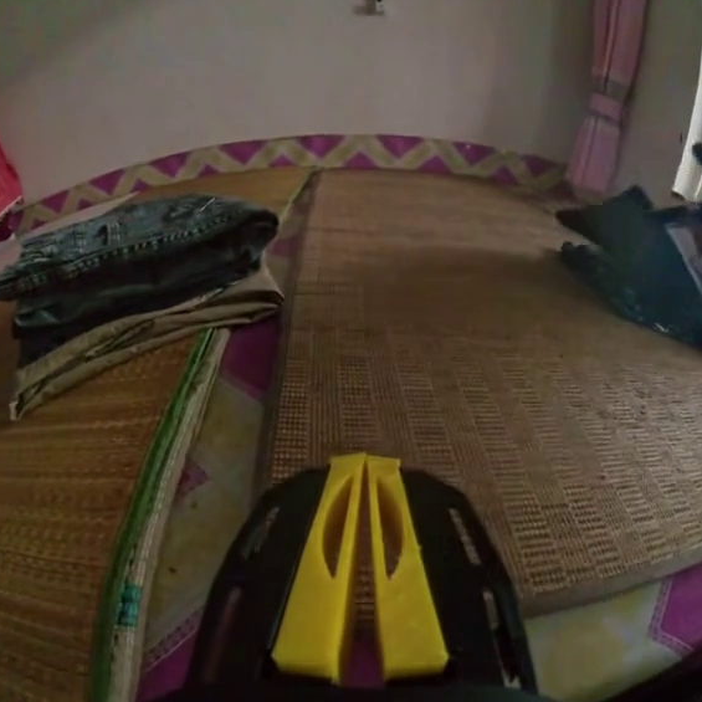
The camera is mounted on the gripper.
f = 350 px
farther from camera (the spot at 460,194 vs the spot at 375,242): The spot at 460,194.
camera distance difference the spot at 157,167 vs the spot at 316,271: 142 centimeters.
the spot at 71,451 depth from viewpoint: 36 centimeters.
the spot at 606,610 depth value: 22 centimeters.
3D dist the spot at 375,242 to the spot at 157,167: 217 centimeters.
